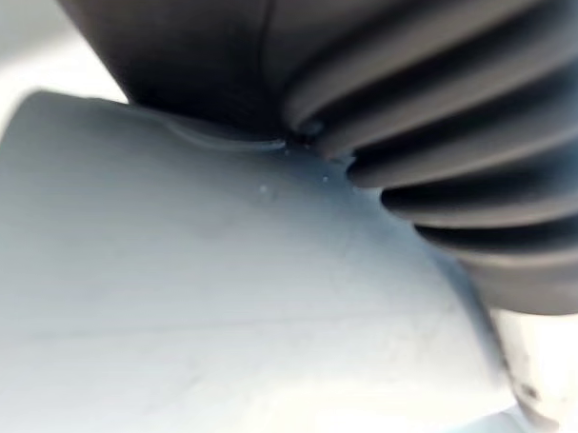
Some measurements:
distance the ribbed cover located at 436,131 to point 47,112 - 93 millimetres
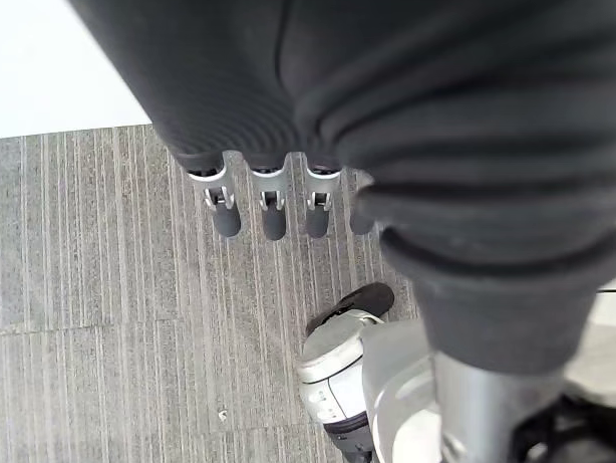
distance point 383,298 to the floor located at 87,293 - 544 millimetres
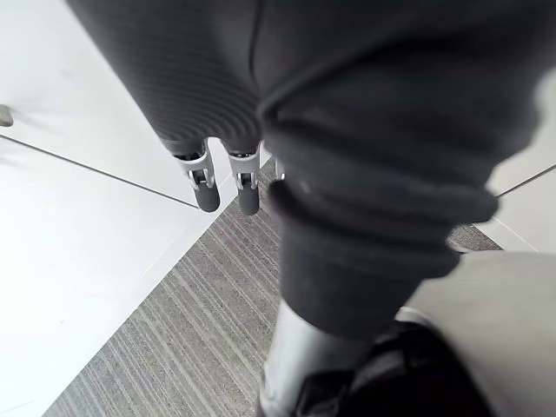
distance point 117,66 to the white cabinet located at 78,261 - 537 millimetres
